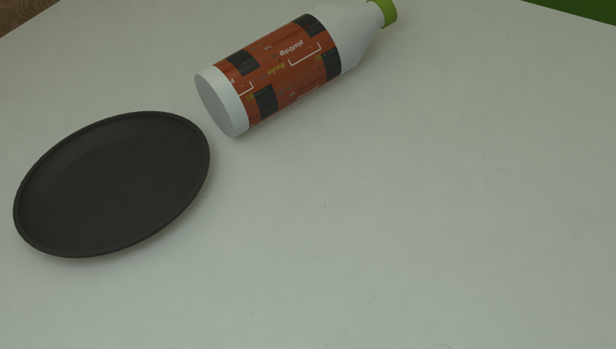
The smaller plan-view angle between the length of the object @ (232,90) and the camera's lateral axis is 34 deg.
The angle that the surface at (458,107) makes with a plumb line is 90 deg.
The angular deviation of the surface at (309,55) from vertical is 31 deg.
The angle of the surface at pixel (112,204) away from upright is 90 deg.
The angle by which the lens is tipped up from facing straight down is 48 deg.
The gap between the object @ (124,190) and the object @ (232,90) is 18 millimeters.
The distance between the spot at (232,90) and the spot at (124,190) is 125 millimeters.
